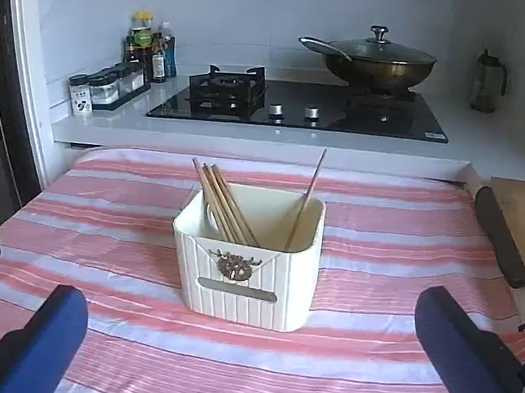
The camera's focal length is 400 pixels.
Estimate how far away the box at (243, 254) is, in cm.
45.3
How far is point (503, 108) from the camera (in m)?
1.031
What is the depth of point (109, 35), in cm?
119.3
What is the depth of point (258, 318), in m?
0.456
